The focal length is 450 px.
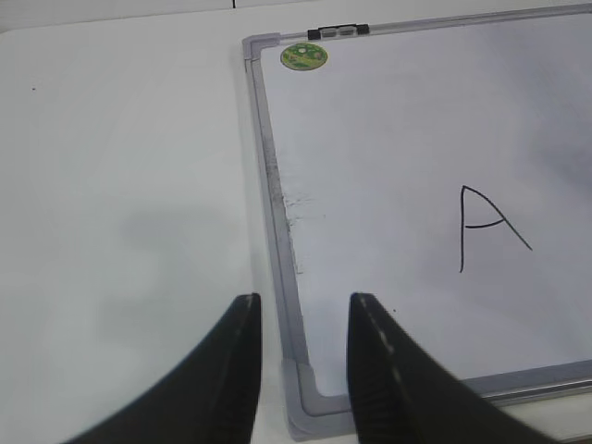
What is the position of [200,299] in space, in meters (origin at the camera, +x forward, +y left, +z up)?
(0.342, 0.072, -0.069)

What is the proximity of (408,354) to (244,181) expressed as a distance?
1.117 ft

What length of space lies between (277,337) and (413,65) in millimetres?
344

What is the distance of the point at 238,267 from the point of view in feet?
1.174

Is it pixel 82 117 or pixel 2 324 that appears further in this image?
pixel 82 117

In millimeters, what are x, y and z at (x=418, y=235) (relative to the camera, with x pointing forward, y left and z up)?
(366, -98, -23)

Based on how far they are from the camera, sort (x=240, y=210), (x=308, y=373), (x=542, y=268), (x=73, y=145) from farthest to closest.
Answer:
(x=73, y=145)
(x=240, y=210)
(x=542, y=268)
(x=308, y=373)

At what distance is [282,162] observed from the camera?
0.422m

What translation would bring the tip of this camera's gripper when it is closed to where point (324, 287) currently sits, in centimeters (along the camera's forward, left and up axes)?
(22.0, -1.8, -2.5)

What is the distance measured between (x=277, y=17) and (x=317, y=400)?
1.574 feet

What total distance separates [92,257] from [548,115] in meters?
0.440

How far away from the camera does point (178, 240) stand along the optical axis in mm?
377

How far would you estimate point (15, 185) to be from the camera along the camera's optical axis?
42.0 centimetres

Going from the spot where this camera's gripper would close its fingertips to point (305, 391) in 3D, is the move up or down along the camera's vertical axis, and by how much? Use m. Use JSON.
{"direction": "down", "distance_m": 0.082}

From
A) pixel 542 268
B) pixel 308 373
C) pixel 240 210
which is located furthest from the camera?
pixel 240 210

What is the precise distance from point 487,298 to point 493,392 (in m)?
0.067

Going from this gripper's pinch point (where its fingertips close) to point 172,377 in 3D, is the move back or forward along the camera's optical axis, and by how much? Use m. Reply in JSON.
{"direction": "back", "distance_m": 0.041}

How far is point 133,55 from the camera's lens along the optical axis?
21.47 inches

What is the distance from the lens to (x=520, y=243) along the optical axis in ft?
1.177

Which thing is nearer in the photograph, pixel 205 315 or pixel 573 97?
pixel 205 315

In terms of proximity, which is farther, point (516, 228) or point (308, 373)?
point (516, 228)

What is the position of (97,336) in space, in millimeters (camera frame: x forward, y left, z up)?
(326, 141, -92)

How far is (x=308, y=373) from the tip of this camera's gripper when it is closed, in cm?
19.3

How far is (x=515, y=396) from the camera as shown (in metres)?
0.287

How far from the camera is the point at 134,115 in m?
0.477

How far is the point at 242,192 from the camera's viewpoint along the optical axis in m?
0.407

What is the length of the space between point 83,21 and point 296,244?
0.449 meters
